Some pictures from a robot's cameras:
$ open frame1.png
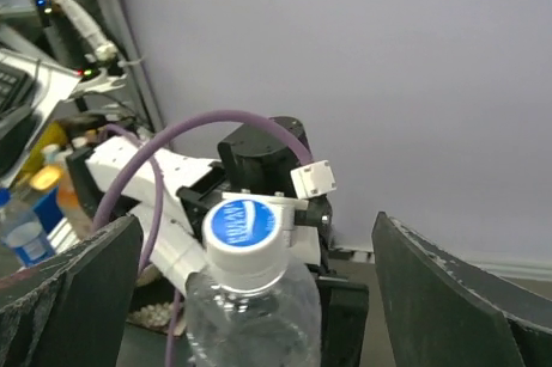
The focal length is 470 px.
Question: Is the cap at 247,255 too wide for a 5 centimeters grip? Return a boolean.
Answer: false

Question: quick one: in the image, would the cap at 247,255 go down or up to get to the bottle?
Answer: down

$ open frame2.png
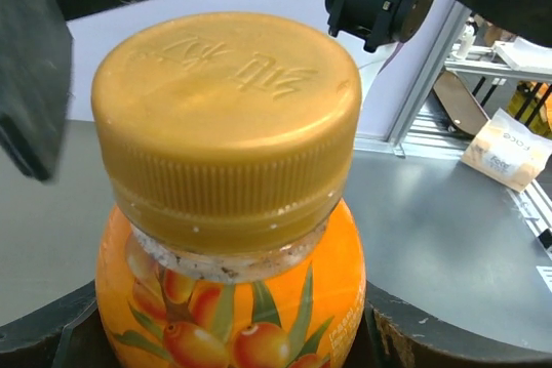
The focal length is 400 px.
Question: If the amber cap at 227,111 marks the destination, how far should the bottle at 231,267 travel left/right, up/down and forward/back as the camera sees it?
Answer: left 0.1 centimeters / up 2.3 centimeters / back 1.5 centimeters

